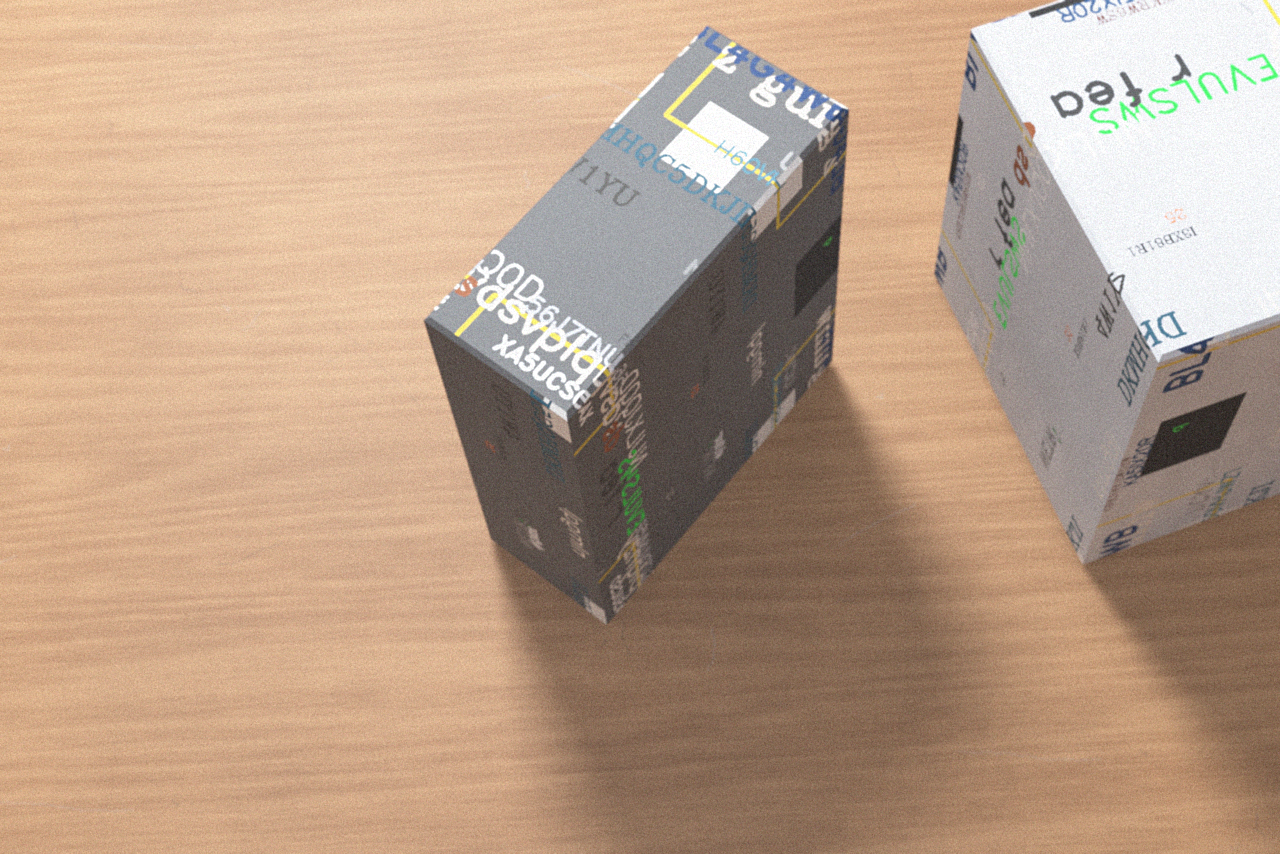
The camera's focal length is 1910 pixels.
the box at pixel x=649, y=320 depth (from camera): 28.8 cm
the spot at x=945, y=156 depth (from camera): 39.9 cm
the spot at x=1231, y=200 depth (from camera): 29.8 cm
